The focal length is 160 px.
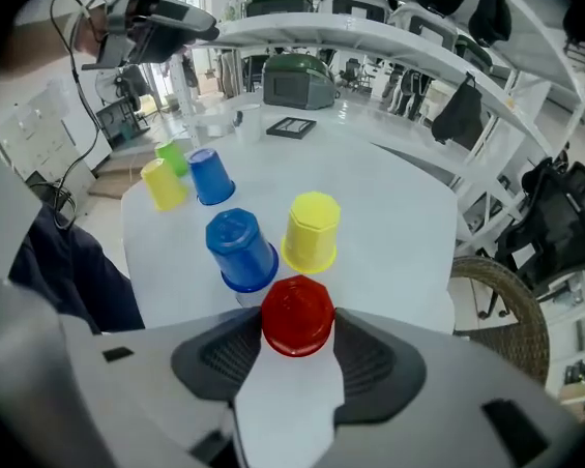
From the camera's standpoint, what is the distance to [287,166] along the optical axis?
12.58 inches

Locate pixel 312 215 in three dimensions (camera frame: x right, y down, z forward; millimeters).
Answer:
(18, -16, 140)

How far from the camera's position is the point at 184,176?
0.30m

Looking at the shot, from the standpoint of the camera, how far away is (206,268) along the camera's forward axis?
0.19 meters

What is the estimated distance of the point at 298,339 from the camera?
0.10 metres

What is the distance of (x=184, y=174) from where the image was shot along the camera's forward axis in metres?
0.31

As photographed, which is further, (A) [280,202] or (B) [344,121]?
(B) [344,121]

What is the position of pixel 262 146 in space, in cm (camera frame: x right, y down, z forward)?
(-8.0, -22.8, 37.4)

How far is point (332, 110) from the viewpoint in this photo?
639 mm

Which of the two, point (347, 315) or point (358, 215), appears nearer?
point (347, 315)

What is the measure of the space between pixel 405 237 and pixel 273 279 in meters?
0.21

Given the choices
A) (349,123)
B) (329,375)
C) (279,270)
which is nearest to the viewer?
(329,375)

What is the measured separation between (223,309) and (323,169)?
30.7 cm

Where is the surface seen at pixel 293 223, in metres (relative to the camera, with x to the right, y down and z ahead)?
(0.001, -0.010, 0.143)

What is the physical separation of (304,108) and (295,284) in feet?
2.51

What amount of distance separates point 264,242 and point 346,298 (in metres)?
0.11

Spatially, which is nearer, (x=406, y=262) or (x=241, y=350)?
(x=241, y=350)

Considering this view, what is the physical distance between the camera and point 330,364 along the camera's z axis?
5.06 inches

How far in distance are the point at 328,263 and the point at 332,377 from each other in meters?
0.13

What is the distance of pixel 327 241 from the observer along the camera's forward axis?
5.89 inches

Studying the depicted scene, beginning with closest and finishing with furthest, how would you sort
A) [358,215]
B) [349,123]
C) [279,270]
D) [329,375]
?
[329,375] → [279,270] → [358,215] → [349,123]

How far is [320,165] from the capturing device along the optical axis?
323mm

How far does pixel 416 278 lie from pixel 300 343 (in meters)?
0.19
